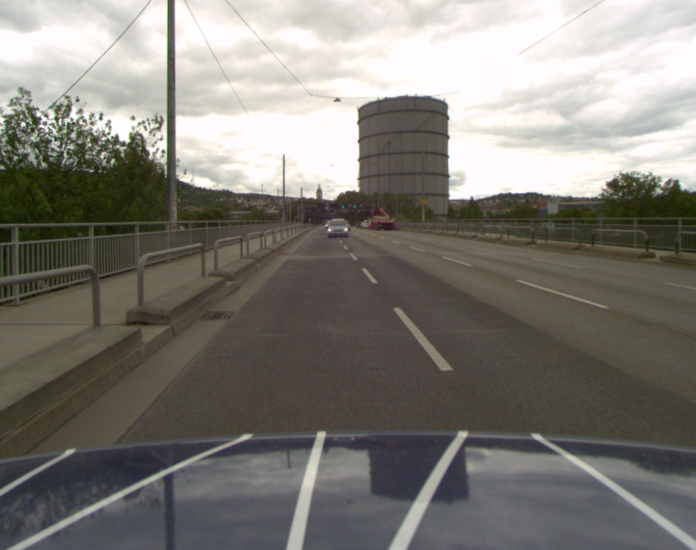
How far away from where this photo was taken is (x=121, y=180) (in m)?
13.4

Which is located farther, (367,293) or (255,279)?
(255,279)

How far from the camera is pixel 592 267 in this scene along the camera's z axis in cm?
1319

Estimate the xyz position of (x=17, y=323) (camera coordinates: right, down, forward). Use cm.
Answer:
(-493, 72, 606)

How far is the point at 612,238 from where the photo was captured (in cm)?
2066

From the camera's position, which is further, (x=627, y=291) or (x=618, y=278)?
(x=618, y=278)

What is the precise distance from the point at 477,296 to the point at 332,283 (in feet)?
12.6

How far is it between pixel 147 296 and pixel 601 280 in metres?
10.4

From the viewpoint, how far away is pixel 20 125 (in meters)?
12.0

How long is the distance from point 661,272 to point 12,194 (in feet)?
60.3

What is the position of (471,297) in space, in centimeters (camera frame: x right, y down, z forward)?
(236, 40, 838)

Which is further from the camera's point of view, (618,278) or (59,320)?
(618,278)

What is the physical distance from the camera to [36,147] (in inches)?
471

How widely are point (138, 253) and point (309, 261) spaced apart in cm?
654

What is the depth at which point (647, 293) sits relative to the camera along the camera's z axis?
894 cm

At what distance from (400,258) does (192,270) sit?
741 cm

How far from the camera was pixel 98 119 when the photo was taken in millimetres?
13091

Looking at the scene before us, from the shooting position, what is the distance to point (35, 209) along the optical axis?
503 inches

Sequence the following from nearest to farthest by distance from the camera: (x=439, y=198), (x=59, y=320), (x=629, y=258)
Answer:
(x=59, y=320)
(x=629, y=258)
(x=439, y=198)

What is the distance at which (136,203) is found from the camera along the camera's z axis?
50.6 feet

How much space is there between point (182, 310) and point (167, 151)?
1027cm

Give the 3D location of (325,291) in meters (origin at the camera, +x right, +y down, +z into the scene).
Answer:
(-0.52, 0.35, 9.19)

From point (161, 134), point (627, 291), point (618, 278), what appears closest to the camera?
point (627, 291)
